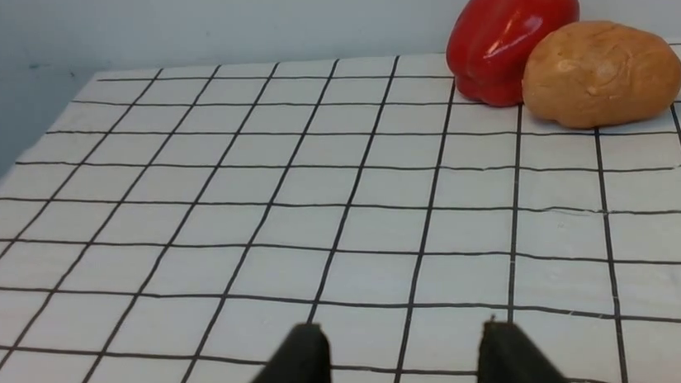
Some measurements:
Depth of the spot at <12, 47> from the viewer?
The spot at <12, 47> is at a depth of 61.2 centimetres.
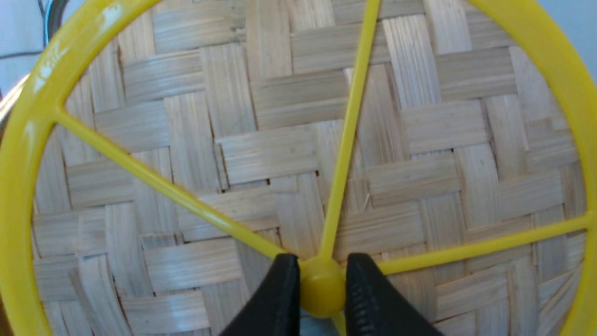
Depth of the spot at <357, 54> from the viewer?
The spot at <357, 54> is at a depth of 11.8 centimetres.
